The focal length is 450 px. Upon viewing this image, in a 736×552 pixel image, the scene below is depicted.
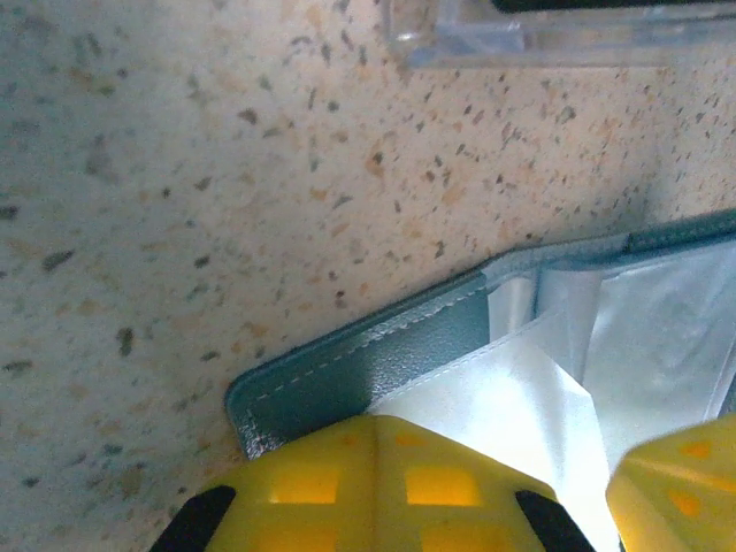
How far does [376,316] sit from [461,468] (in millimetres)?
32

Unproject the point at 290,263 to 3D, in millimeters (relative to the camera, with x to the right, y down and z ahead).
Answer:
(-13, -2, 73)

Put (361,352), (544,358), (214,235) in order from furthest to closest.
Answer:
1. (544,358)
2. (361,352)
3. (214,235)

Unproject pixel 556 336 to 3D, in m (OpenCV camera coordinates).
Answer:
(0.050, 0.016, 0.119)

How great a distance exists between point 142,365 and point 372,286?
0.134ft

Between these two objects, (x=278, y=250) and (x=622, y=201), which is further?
(x=622, y=201)

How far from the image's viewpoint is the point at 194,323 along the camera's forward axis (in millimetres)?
67

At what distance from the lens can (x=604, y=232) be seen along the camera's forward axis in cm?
13.0

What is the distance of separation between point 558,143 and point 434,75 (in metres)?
0.042

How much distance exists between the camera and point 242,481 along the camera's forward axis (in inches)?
2.55

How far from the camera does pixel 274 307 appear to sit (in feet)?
0.244

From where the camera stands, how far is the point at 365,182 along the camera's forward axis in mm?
76

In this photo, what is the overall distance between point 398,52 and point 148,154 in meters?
0.041

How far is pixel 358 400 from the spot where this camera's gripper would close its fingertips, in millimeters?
10

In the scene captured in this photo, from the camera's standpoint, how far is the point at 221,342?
0.233ft

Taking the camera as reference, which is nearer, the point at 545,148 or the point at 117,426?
the point at 117,426

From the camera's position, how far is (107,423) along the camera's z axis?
0.065 m

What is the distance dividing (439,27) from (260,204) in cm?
4.2

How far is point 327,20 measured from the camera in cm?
6.3

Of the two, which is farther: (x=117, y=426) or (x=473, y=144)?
(x=473, y=144)

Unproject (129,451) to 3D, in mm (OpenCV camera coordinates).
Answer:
(-37, 27, 68)

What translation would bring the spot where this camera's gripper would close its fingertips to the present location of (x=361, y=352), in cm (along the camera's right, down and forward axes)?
(-0.2, -1.9, -0.6)

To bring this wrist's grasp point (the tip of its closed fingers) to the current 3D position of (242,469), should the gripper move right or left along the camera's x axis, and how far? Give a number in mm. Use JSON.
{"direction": "left", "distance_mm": 20}

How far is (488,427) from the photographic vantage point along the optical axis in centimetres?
11.7

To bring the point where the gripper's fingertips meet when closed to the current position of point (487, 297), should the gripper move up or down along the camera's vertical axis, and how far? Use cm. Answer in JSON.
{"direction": "up", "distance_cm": 2.9}

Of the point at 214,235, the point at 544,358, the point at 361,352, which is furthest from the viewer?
the point at 544,358
